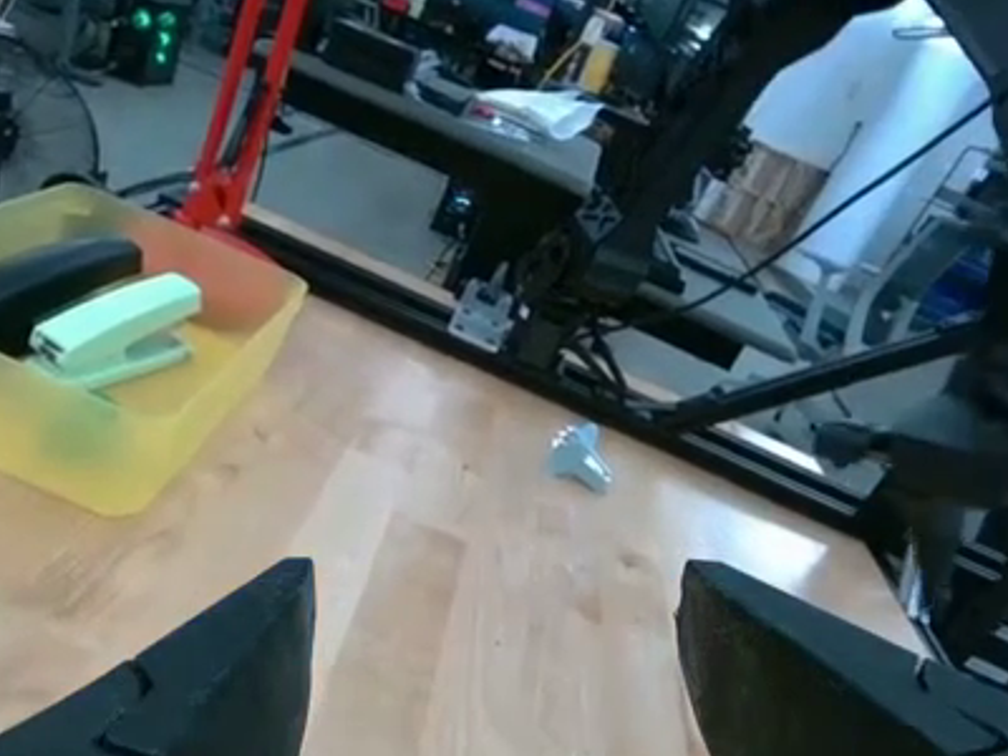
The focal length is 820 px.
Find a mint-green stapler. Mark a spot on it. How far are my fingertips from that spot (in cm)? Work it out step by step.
Where the fingertips would meet: at (490, 585), depth: about 11.0 cm
Mint-green stapler: at (109, 341), depth: about 48.8 cm
Forward = object depth - fingertip depth = 48.8 - 11.0 = 37.8 cm
Right of the fingertips: about -19.3 cm
Down from the fingertips: about -8.0 cm
Distance = sqrt(forward^2 + right^2 + down^2) = sqrt(37.8^2 + (-19.3)^2 + (-8.0)^2) = 43.2 cm
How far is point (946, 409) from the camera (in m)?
0.41
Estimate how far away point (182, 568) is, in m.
0.40
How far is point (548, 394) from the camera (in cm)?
76.3
